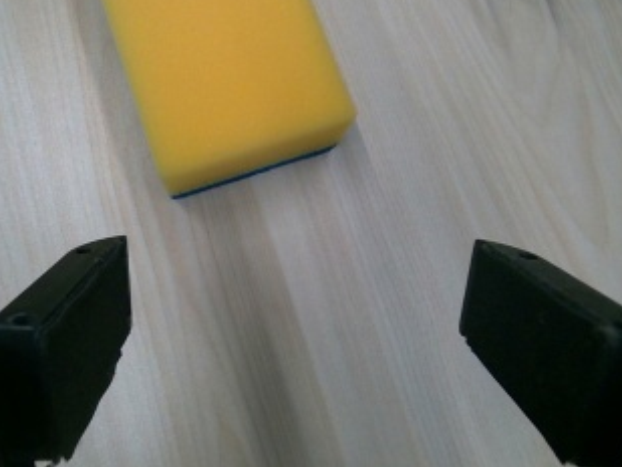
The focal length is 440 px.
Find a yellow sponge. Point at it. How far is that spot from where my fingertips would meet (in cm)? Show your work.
Where the fingertips would meet: pixel (287, 252), depth ≈ 11.2 cm
Yellow sponge: pixel (242, 99), depth ≈ 14.4 cm
Forward = object depth - fingertip depth = 14.4 - 11.2 = 3.2 cm
Right of the fingertips ≈ -1.2 cm
Down from the fingertips ≈ -4.8 cm
Distance = √(forward² + right² + down²) = √(3.2² + (-1.2)² + (-4.8)²) = 5.9 cm
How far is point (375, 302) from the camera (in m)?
0.173
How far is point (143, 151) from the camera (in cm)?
17.5
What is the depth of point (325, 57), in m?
0.149
